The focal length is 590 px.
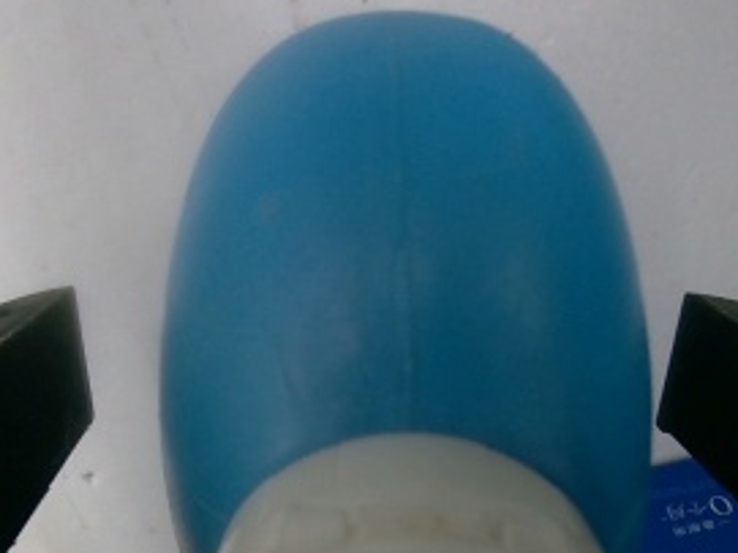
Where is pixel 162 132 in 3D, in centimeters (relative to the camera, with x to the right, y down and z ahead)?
(-7.4, -5.1, 20.5)

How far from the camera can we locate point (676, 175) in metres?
0.211

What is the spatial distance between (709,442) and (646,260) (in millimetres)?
139

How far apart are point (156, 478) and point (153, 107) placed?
0.504 ft

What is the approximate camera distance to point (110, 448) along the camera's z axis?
0.794ft

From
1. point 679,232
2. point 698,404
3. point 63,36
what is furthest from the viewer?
point 679,232

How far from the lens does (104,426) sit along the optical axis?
0.239 m

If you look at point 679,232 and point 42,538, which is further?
point 42,538

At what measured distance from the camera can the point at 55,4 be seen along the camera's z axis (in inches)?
7.57

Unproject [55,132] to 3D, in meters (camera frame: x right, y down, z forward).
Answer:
(-0.113, -0.052, 0.204)

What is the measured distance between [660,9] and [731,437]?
0.157 m

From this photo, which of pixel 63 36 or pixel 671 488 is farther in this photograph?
pixel 671 488

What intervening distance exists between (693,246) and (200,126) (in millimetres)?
178

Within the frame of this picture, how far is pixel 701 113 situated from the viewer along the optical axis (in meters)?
0.205

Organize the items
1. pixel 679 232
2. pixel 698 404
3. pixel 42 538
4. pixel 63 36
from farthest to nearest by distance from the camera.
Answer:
pixel 42 538
pixel 679 232
pixel 63 36
pixel 698 404

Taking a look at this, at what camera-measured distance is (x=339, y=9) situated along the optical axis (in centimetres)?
19.4

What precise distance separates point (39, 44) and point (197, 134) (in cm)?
6.2

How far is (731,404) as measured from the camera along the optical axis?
0.087 m

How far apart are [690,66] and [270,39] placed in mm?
136

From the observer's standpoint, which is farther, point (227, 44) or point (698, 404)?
point (227, 44)

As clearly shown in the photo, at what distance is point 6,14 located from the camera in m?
0.193

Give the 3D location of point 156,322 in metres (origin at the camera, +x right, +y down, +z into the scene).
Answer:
(-0.084, 0.018, 0.225)

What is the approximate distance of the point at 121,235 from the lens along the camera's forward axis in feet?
0.707
